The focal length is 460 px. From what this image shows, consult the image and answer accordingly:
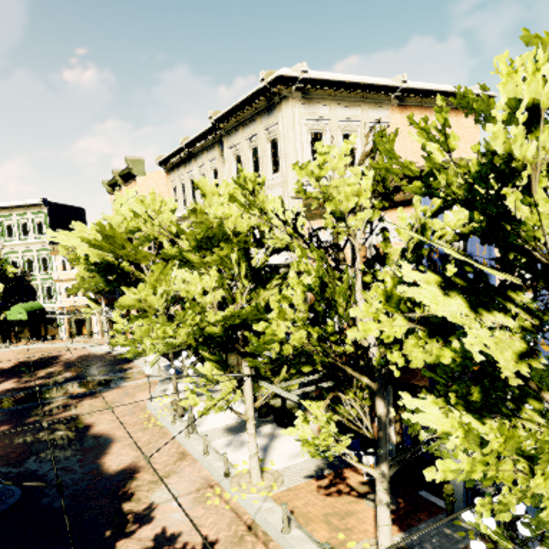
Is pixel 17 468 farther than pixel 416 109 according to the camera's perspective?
No

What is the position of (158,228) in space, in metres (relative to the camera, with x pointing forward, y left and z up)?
(13.64, 3.53, 1.35)

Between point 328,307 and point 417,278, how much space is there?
179 inches

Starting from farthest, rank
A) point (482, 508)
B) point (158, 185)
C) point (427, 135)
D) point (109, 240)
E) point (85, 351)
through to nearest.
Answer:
point (85, 351) > point (158, 185) > point (109, 240) > point (427, 135) > point (482, 508)

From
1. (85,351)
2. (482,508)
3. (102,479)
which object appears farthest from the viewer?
(85,351)

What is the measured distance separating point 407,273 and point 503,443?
2.28 metres

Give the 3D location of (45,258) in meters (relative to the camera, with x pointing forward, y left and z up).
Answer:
(45.97, 23.83, 1.56)

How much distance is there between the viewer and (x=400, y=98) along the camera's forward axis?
20.6 m

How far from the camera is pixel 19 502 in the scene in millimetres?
15102

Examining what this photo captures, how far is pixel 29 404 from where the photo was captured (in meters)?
25.7

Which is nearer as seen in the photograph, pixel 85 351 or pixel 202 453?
pixel 202 453

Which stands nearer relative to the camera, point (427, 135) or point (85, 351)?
point (427, 135)

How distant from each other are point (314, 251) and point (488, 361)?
14.4 feet

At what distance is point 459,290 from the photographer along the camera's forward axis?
6.21 metres

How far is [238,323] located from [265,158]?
8.62 m

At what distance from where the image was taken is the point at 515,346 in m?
5.56

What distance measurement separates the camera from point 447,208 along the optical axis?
25.8 feet

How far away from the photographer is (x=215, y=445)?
60.9 feet

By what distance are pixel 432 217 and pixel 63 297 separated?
148 ft

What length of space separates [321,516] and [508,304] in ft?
32.3

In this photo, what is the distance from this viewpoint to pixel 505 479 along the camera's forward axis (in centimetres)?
517

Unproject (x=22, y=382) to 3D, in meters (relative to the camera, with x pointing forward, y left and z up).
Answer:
(30.91, 17.95, -7.65)

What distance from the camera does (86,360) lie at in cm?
3618
